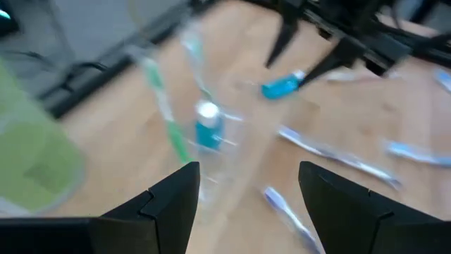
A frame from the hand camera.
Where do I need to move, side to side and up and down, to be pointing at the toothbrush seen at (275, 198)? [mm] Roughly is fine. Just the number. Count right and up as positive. [50, -126]
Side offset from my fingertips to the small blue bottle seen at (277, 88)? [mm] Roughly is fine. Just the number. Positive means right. 79
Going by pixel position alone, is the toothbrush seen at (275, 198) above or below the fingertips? below
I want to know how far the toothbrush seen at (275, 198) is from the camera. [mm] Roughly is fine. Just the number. 289
